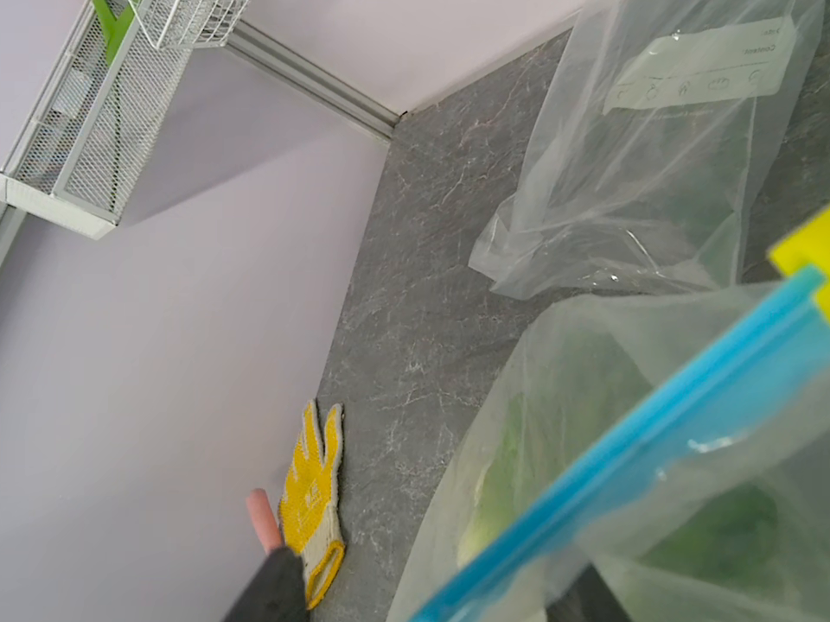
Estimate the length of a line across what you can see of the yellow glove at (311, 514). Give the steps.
Physical size ≈ 21.1 cm
Endpoints: (310, 403), (312, 607)
Size in pixels = √((312 − 310)² + (607 − 403)²) = 204 px
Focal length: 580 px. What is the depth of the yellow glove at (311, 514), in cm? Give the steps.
Depth = focal length × physical size / size in pixels = 580 × 21.1 / 204 = 60.0 cm
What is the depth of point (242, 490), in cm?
71.7
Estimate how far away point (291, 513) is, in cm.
64.7
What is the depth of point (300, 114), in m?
0.823
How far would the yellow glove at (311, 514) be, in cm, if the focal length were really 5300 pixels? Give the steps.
Depth = focal length × physical size / size in pixels = 5300 × 21.1 / 204 = 548.2 cm
